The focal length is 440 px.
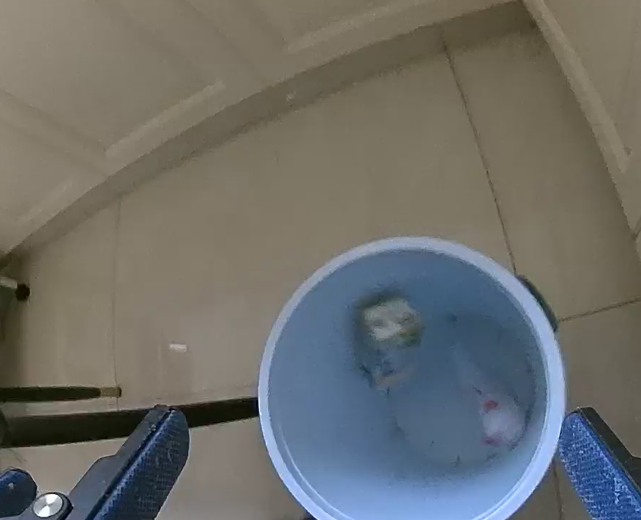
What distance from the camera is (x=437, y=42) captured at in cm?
68.1

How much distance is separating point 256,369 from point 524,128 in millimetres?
567

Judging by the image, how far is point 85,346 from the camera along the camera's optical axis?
0.938 metres

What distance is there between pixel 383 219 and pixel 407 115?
0.604 ft

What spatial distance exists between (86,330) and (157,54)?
65.2 centimetres

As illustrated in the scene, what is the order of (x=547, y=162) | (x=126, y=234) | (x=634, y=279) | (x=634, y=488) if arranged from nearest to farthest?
(x=634, y=488)
(x=634, y=279)
(x=547, y=162)
(x=126, y=234)

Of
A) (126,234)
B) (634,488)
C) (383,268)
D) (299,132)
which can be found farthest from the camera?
(126,234)

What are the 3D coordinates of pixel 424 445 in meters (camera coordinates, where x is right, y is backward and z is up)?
(0.126, -0.505, -0.230)

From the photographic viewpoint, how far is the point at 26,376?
106.7cm

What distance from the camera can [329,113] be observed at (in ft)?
2.521

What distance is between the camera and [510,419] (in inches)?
17.99

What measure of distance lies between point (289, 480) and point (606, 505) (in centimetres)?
32.4

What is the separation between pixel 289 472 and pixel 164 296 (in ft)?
1.896

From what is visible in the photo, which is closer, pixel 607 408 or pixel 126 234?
pixel 607 408

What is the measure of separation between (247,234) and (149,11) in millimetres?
416

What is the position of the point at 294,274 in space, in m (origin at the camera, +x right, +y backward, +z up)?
(-0.041, -0.714, -0.023)

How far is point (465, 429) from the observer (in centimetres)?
48.8

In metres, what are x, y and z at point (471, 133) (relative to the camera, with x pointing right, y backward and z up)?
(0.227, -0.638, 0.197)

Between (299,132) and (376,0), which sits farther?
(299,132)

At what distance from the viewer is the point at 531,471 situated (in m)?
0.275

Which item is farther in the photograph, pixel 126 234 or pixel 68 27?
pixel 126 234

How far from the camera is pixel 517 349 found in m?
0.473

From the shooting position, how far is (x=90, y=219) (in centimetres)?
104.6
